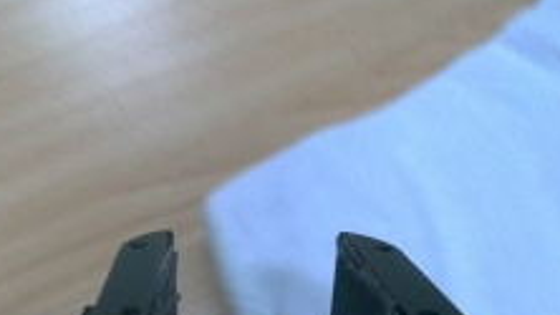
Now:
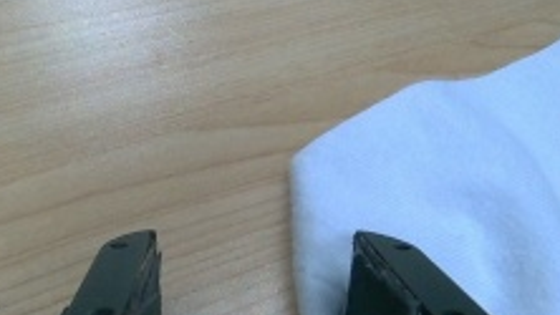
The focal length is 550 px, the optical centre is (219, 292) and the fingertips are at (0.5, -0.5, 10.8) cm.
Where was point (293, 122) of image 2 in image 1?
[211, 172]
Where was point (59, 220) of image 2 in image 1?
[15, 287]
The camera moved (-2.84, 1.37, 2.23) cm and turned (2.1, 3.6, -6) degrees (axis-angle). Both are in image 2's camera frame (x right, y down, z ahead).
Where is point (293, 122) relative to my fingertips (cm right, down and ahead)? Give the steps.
In image 1: (211, 172)
Lens distortion: small
Without the rotation = (211, 172) rotated by (-2.1, -3.6, 6) degrees = (188, 191)
Disparity in x = 188 - 293 = -105 px
Pixels from centre = 188 - 219 = -31 px
Depth = (focal length * move right - pixels from centre * move ahead) / disparity = (550 * (-2.84) - (-31) * 2.23) / (-105) = (-1562 - (-69.13)) / (-105) = -1492.87 / (-105) = 14.2 cm
Right of the camera = (x - centre x) * depth / focal length = (293 - 219) * 14.2 / 550 = 1.9 cm
Down from the camera = (y - centre y) * depth / focal length = (122 - 292) * 14.2 / 550 = -4.4 cm
From the fingertips = (right, down, depth) - fingertips = (1.9, -4.4, 14.2) - (0.5, -0.5, 10.8) = (1.4, -3.9, 3.4) cm
Between the fingers? no
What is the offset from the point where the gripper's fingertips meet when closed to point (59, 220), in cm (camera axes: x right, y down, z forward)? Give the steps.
In image 1: (15, 287)
Lens distortion: small
Without the rotation = (15, 287) rotated by (-2.1, -3.6, 6) degrees = (-25, 284)
Disparity in x = -25 - 59 = -84 px
Pixels from centre = -25 - 219 = -244 px
Depth = (focal length * move right - pixels from centre * move ahead) / disparity = (550 * (-2.84) - (-244) * 2.23) / (-84) = (-1562 - (-544.12)) / (-84) = -1017.88 / (-84) = 12.1 cm
Right of the camera = (x - centre x) * depth / focal length = (59 - 219) * 12.1 / 550 = -3.5 cm
Down from the camera = (y - centre y) * depth / focal length = (220 - 292) * 12.1 / 550 = -1.6 cm
From the fingertips = (right, down, depth) - fingertips = (-3.5, -1.6, 12.1) - (0.5, -0.5, 10.8) = (-4.0, -1.1, 1.3) cm
Between the fingers? no
